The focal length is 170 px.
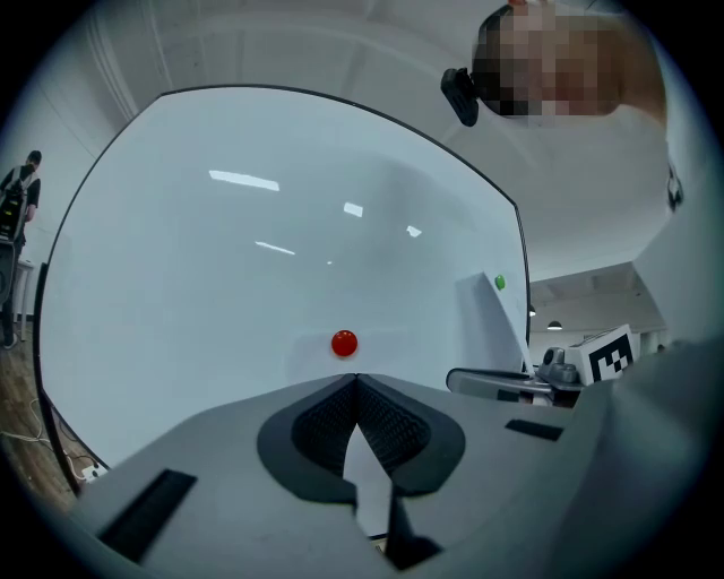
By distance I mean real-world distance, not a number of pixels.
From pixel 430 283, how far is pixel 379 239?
0.322ft

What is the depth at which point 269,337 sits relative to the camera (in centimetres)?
16.7

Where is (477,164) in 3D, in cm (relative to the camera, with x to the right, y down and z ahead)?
(172.0, -185.3, 190.6)

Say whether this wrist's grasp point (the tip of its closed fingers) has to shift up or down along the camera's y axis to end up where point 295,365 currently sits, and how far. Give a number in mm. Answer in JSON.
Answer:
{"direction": "down", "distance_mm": 31}

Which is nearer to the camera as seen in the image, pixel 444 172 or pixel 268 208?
pixel 268 208

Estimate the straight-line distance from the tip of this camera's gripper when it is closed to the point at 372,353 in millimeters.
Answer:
92

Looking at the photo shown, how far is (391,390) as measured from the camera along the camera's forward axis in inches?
3.29

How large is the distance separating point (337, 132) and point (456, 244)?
0.29 meters

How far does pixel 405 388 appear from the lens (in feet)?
0.28

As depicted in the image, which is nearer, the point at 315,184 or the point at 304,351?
the point at 304,351

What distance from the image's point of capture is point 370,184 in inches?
9.37

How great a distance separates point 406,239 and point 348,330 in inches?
6.04

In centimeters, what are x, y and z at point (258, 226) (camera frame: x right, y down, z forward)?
(-12.4, -7.5, 18.1)

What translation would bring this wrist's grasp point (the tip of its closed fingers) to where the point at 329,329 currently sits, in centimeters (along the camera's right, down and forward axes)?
(-4.4, -0.7, 7.8)

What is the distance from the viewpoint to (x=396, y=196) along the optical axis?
0.25m

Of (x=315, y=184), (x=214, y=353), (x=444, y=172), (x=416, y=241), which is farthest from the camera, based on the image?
(x=444, y=172)

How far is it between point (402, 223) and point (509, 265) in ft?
0.99

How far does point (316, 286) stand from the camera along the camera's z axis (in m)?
0.19

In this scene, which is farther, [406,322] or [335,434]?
[406,322]

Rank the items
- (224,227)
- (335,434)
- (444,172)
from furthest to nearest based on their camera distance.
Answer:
(444,172) → (224,227) → (335,434)

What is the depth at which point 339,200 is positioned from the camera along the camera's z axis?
21.8 cm

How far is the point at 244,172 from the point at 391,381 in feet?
0.98

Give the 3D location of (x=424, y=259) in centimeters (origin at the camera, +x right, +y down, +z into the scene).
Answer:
(9.4, -4.4, 24.4)

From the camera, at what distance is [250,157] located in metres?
0.19

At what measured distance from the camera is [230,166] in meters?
0.18

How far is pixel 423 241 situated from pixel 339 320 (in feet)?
0.57

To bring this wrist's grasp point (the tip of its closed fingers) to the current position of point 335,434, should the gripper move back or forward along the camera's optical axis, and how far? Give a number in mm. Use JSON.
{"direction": "back", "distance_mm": 37}
